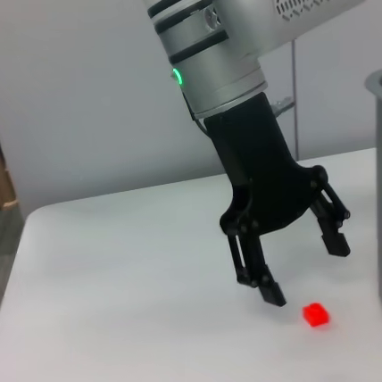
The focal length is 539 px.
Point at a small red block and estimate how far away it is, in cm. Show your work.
Position in the image: (316, 315)
Edges: (306, 320), (326, 310)
Apparent size = sqrt((326 - 306)^2 + (320 - 310)^2) = 22 px
True size: about 1.8 cm
Depth = focal length * true size / apparent size = 539 * 1.8 / 22 = 44.1 cm
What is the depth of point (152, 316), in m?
0.485
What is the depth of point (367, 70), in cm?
70.4
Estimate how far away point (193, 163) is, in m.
0.743
